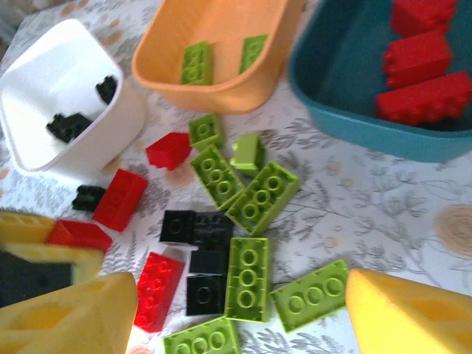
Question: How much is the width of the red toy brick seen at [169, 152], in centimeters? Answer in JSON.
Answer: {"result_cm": 4.8}

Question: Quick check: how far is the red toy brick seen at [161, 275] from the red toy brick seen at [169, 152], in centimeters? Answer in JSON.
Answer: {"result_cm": 11.9}

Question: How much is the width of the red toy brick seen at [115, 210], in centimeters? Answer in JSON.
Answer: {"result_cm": 3.7}

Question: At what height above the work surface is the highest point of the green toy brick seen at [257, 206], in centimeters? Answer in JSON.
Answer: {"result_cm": 2.4}

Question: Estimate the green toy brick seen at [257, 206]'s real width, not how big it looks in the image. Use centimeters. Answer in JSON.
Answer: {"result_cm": 3.5}

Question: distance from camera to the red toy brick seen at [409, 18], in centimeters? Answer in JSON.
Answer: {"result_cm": 26.1}

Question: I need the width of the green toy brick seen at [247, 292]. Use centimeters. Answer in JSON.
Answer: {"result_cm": 3.4}

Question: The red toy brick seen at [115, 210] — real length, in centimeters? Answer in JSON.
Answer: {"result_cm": 6.2}

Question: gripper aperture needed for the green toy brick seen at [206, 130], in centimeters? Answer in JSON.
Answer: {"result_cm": 3.5}

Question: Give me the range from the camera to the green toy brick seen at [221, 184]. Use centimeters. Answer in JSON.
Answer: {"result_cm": 27.2}

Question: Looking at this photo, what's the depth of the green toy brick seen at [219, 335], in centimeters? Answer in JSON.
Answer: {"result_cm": 23.2}

